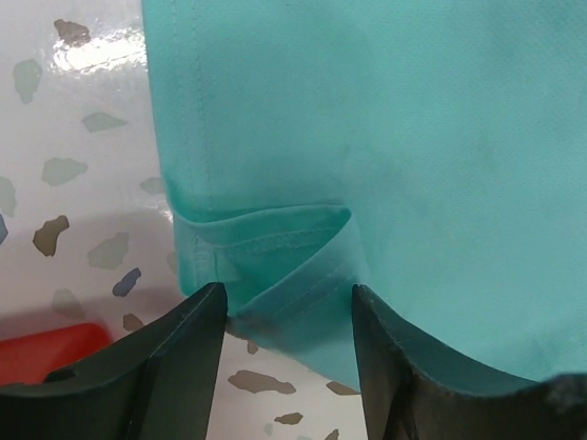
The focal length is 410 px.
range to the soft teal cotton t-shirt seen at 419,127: 0.151 meters.
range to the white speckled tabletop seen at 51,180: 0.155 meters.
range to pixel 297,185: 0.157 meters.
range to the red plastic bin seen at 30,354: 0.166 meters.
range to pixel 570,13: 0.138 meters.
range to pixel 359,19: 0.138 meters.
